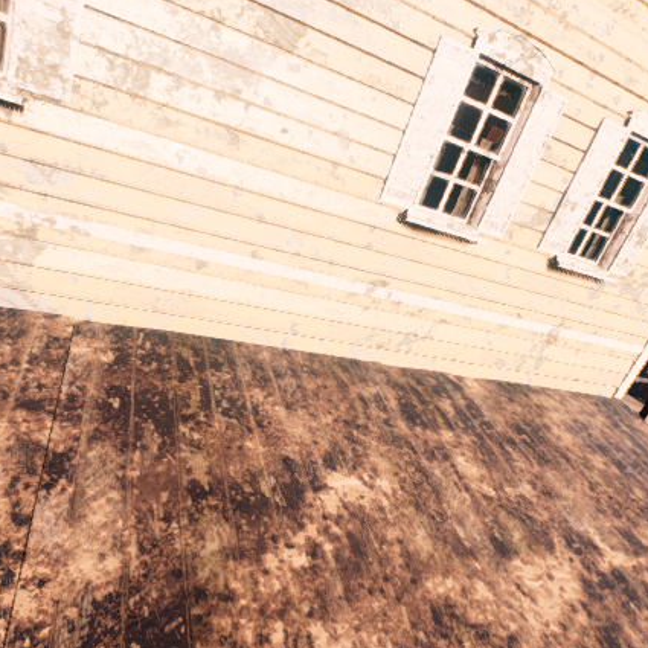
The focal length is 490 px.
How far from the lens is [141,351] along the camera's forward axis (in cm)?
394

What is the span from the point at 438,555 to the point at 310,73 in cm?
362

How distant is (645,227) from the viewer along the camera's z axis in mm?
5604

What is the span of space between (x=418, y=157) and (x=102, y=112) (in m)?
2.55

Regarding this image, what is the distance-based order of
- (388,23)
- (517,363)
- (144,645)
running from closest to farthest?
(144,645), (388,23), (517,363)

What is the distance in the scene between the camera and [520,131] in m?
4.50

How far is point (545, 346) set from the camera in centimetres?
606

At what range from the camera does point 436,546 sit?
11.1ft

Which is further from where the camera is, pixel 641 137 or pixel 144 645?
pixel 641 137

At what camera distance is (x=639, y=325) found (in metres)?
6.47

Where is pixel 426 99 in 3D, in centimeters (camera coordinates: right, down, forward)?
(85, -188, 408)

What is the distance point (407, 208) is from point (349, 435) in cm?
209

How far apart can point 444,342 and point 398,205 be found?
179 centimetres

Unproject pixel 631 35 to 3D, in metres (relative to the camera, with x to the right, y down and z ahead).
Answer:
(2.82, -2.64, 4.48)

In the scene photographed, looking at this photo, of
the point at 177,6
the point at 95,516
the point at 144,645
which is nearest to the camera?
the point at 144,645

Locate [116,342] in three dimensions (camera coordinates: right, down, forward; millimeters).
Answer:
(-1688, 146, 3927)

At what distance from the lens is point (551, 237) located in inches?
205

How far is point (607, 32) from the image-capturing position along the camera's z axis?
4.39 m

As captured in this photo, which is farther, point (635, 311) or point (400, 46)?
point (635, 311)

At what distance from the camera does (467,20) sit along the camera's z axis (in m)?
3.94

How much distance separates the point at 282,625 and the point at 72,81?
11.7 ft

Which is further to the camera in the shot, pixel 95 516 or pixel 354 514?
pixel 354 514

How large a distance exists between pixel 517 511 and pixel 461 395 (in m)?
1.49
